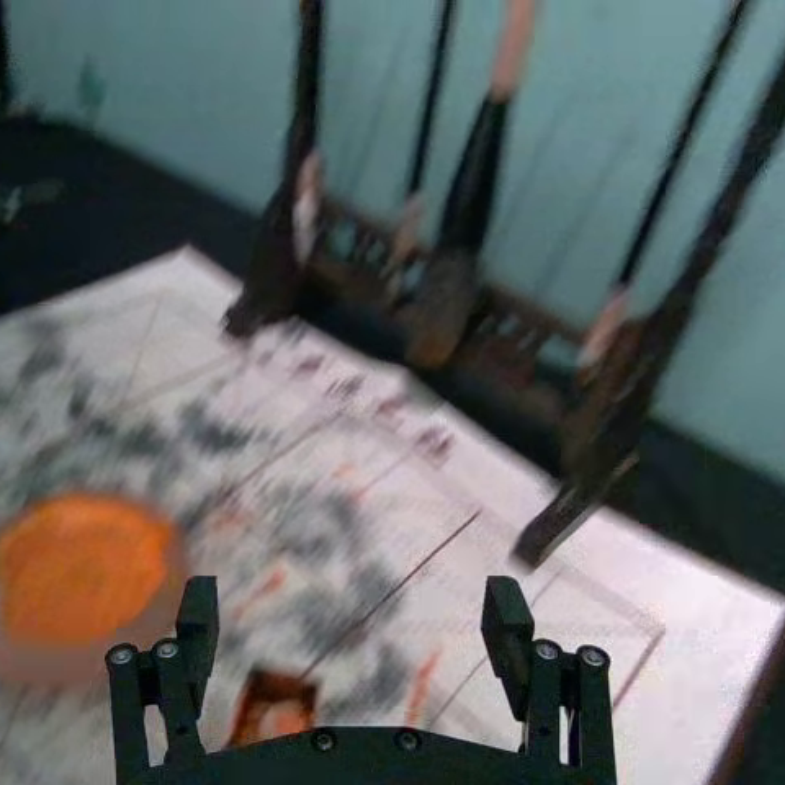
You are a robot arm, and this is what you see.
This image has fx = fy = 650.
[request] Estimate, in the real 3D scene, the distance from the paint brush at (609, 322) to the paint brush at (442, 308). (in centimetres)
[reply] 8.2cm.
